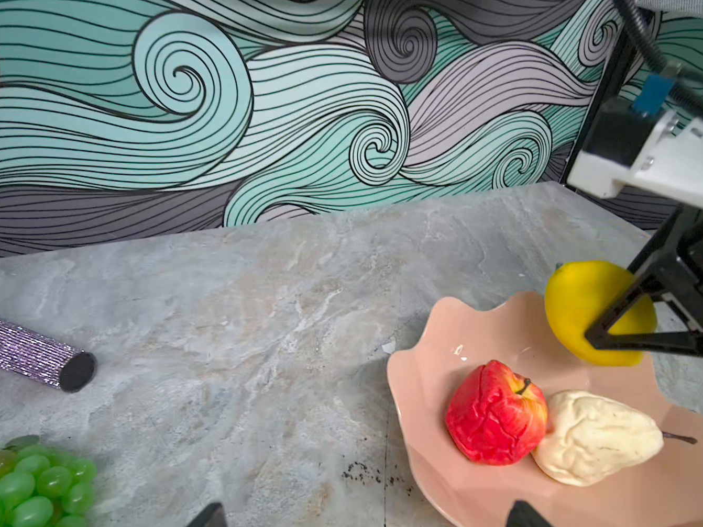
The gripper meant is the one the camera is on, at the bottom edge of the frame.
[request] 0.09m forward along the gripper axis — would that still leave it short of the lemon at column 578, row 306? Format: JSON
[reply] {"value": true}
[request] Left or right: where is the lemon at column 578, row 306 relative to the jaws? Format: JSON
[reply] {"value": "right"}
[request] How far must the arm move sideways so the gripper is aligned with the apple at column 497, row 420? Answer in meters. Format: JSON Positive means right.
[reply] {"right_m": 0.097}
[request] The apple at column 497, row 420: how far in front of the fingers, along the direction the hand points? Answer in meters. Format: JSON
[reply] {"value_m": 0.134}
